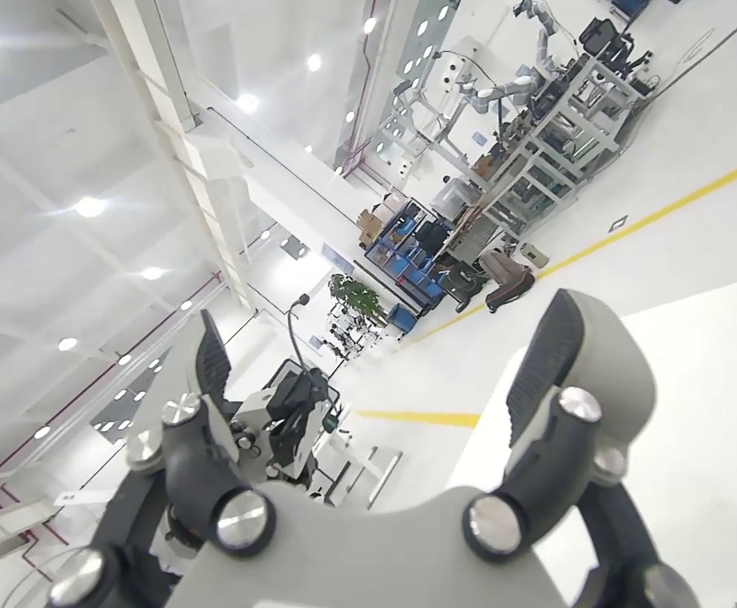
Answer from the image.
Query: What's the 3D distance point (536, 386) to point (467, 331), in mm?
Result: 3600
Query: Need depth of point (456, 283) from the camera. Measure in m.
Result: 4.36
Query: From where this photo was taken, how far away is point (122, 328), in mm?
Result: 6384
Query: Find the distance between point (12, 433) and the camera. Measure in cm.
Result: 583
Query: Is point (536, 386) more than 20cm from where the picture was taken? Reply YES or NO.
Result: NO
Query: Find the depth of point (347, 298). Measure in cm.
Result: 580
